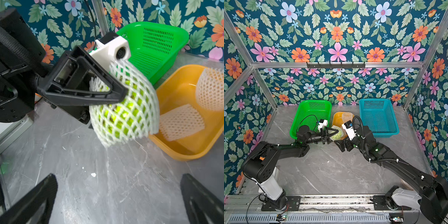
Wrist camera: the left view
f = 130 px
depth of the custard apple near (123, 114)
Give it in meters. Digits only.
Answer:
0.125
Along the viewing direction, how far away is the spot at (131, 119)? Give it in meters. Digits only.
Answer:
0.123
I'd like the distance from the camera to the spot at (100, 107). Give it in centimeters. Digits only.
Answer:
13.1
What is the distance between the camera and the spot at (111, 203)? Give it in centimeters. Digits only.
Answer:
28.1
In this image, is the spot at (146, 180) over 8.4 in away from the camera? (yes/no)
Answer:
Yes
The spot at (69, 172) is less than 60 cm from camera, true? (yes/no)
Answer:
Yes
